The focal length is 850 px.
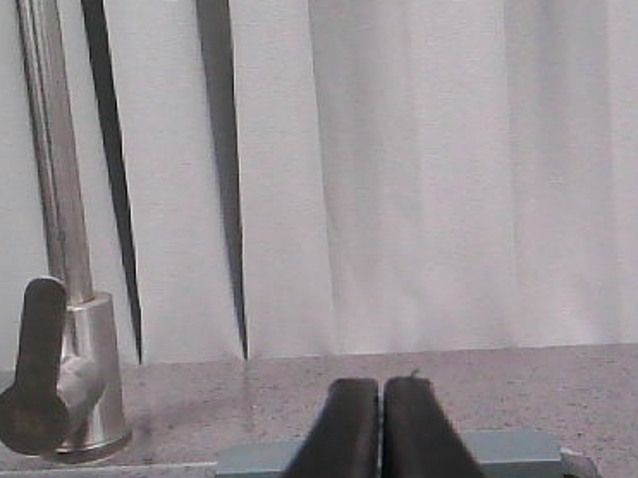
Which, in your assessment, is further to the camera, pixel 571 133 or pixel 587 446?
pixel 571 133

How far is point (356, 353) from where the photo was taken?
2.135 ft

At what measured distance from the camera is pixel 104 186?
641 millimetres

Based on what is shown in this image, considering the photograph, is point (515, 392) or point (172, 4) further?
point (172, 4)

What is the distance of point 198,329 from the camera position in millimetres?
657

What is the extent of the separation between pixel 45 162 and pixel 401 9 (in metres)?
0.266

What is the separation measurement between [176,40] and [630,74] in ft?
1.062

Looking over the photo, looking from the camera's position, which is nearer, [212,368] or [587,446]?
[587,446]

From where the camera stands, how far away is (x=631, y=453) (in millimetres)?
449

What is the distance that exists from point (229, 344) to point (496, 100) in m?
0.271

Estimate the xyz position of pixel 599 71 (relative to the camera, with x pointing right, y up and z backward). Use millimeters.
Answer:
(200, 120, -595)

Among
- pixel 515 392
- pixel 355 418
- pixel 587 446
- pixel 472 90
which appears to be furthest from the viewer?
pixel 472 90

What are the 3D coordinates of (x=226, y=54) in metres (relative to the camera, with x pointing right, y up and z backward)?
(-0.067, 0.136, -0.627)

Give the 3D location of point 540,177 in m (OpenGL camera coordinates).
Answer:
(0.165, 0.045, -0.620)

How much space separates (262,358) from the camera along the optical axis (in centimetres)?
65.5

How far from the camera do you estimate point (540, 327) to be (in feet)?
2.082

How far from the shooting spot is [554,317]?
0.634m

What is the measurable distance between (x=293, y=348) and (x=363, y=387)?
21.42 inches

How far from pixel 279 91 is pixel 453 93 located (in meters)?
0.125

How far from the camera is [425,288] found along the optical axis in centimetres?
63.7

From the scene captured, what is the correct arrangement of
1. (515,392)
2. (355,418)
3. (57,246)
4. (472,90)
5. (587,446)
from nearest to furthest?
(355,418) < (587,446) < (57,246) < (515,392) < (472,90)

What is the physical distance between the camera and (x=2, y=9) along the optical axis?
0.620 m

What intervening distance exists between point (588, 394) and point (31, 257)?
0.412 metres
